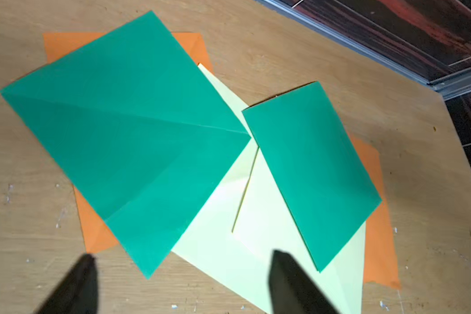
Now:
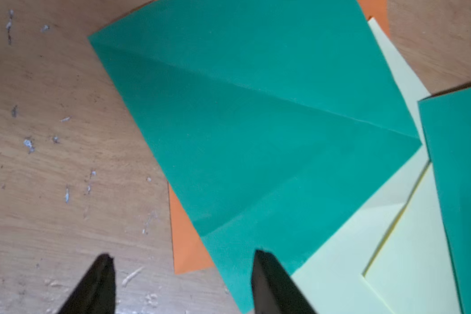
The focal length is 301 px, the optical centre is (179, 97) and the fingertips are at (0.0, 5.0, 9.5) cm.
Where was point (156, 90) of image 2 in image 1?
[55, 122]
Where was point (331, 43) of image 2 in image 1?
[177, 80]
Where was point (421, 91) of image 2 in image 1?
[242, 104]
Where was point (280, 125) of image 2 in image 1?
[150, 135]
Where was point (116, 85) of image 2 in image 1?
[24, 121]
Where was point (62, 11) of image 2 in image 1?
out of view
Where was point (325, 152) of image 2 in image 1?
[186, 149]
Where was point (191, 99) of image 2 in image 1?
[83, 125]
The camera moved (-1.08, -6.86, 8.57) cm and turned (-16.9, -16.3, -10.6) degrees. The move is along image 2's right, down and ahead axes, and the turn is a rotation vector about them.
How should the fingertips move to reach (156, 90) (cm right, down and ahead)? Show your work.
Match in image 1: (55, 122)
Lens distortion: small
Corrected for the turn = (55, 122) rotated by (16.9, 16.3, 10.6) degrees = (151, 19)
Parallax in y = 19 - 90 = -71 px
Pixels from centre = 19 - 97 = -78 px
Depth = (focal length · move down - pixels from centre · move ahead) / parallax = (301 · (-6.86) - (-78) · 8.57) / (-71) = (-2064.86 - (-668.46)) / (-71) = -1396.4 / (-71) = 19.7 cm
Right of the camera = (x - centre x) · depth / focal length = (156 - 179) · 19.7 / 301 = -1.5 cm
Down from the camera = (y - centre y) · depth / focal length = (90 - 97) · 19.7 / 301 = -0.5 cm
From the fingertips = (right, down, depth) - fingertips = (-1.5, -0.5, 19.7) - (0.0, 5.0, 9.5) = (-1.5, -5.5, 10.2) cm
Between the fingers? no
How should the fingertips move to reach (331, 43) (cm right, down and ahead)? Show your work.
Match in image 1: (177, 80)
Lens distortion: small
Corrected for the turn = (177, 80) rotated by (16.9, 16.3, 10.6) degrees = (280, -8)
Parallax in x = 280 - 331 = -51 px
Pixels from centre = 280 - 179 = 101 px
Depth = (focal length · move right - pixels from centre · move ahead) / parallax = (301 · (-1.08) - 101 · 8.57) / (-51) = (-325.08 - 865.57) / (-51) = -1190.65 / (-51) = 23.3 cm
Right of the camera ≈ 11.8 cm
Down from the camera ≈ -3.9 cm
From the fingertips = (right, down, depth) - fingertips = (11.8, -3.9, 23.3) - (0.0, 5.0, 9.5) = (11.8, -8.9, 13.8) cm
Between the fingers? no
